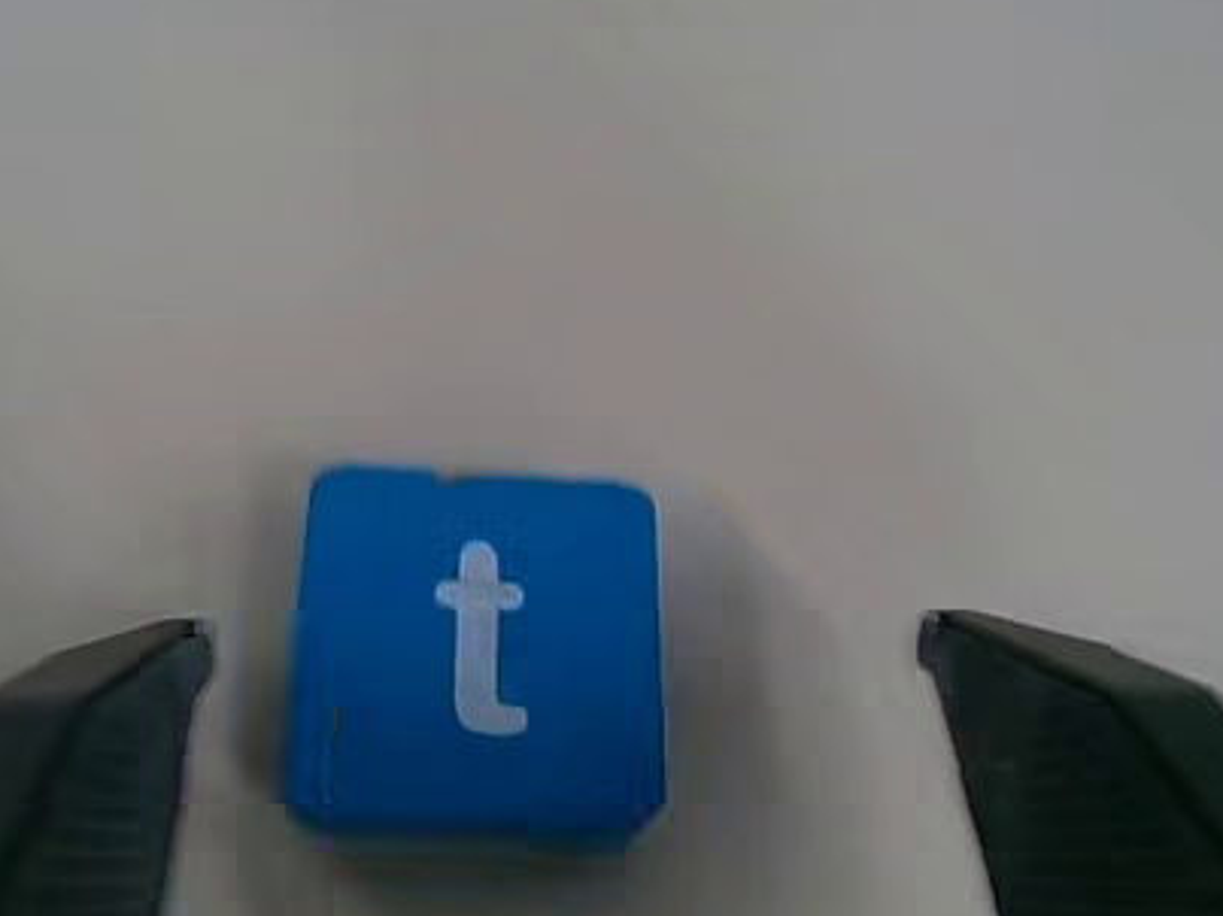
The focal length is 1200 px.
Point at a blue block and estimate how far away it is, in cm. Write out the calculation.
Pixel: (477, 653)
Edges: (473, 840), (494, 476)
Span in the image = √((494 − 473)² + (840 − 476)²) = 365 px
True span ≈ 3.4 cm
Distance = focal length × true span ÷ span in the image = 1200 × 3.4 ÷ 365 = 11.2 cm
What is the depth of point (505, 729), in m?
0.101
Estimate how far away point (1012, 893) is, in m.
0.086
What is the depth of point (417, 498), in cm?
11.0
